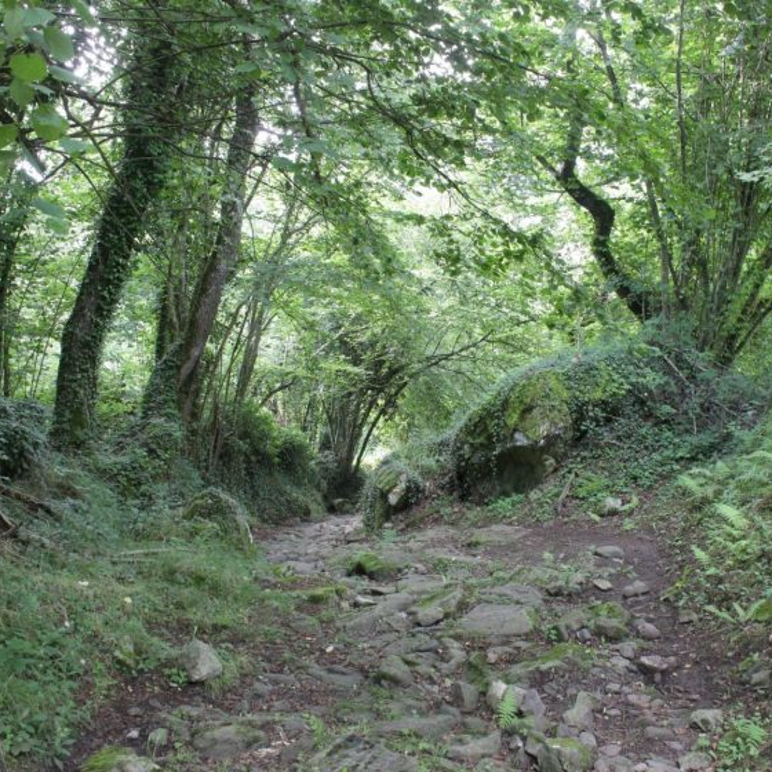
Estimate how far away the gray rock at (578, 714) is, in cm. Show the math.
Edges: (579, 691), (579, 732)
Real size ≈ 23.0 cm
Size in pixels = 732 - 691 = 41 px
Focal length ≈ 660 px
Depth = focal length · real size / size in pixels = 660 · 23.0 / 41 = 370.2 cm
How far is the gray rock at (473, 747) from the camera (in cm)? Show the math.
Edges: (445, 754), (501, 744)
Real size ≈ 28.7 cm
Size in pixels = √((501 - 445)² + (754 - 744)²) = 57 px
Depth = focal length · real size / size in pixels = 660 · 28.7 / 57 = 332.3 cm
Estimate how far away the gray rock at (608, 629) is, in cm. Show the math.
Edges: (592, 625), (628, 632)
Real size ≈ 27.2 cm
Size in pixels = √((628 - 592)² + (632 - 625)²) = 37 px
Depth = focal length · real size / size in pixels = 660 · 27.2 / 37 = 485.2 cm
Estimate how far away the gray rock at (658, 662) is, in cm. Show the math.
Edges: (636, 664), (676, 664)
Real size ≈ 26.7 cm
Size in pixels = 676 - 636 = 40 px
Depth = focal length · real size / size in pixels = 660 · 26.7 / 40 = 440.6 cm
